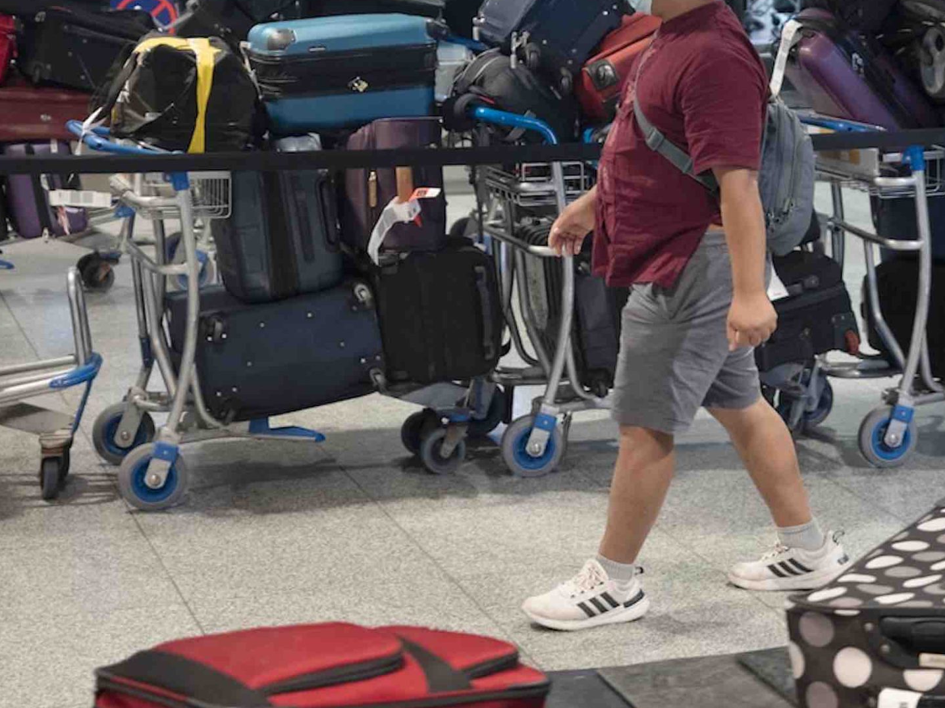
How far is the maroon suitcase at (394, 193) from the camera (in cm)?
537.9
